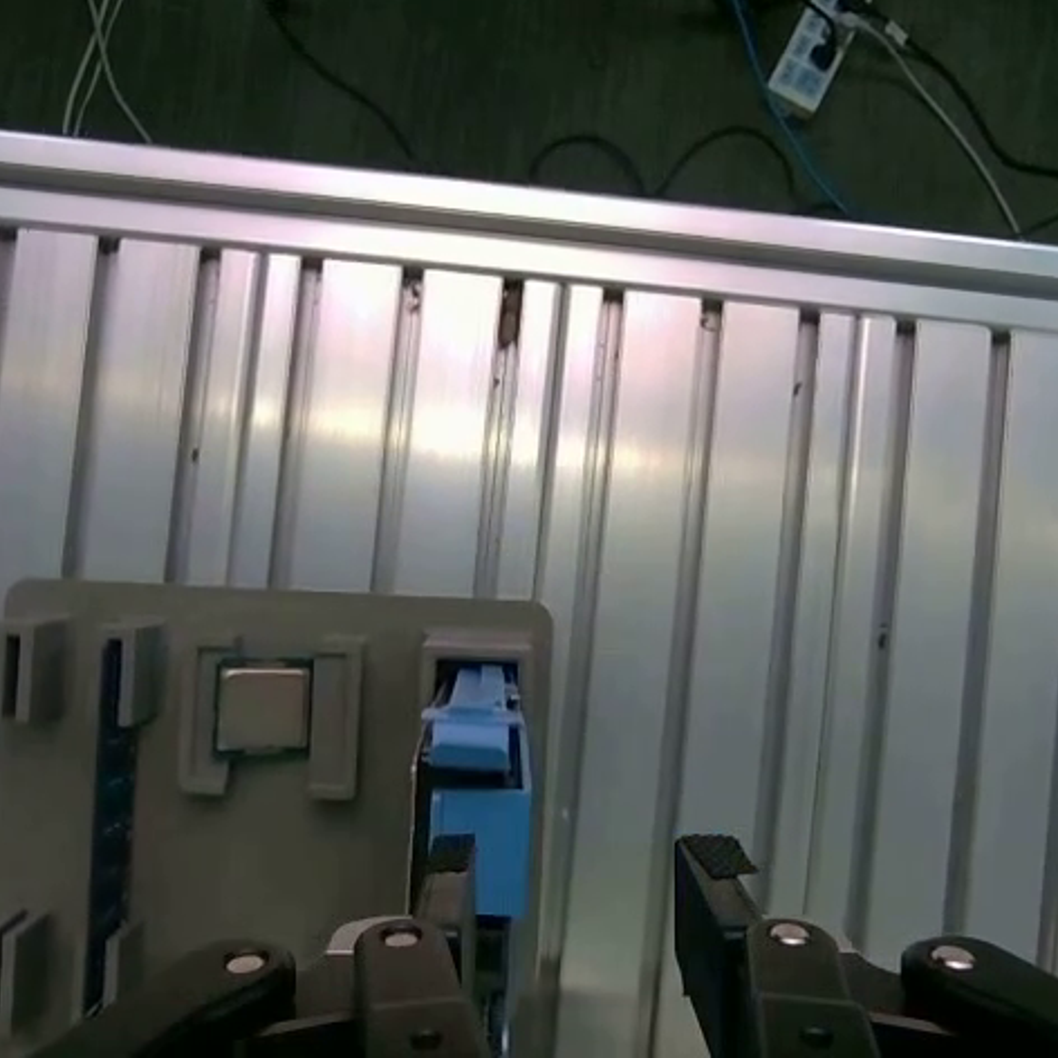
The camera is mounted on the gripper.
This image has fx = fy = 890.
Give the pixel coordinates of a slatted metal table. <886, 545>
What would you say the width of the small square silver chip is? Don't use digits. Three centimetres.
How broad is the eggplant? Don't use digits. Eggplant not found.
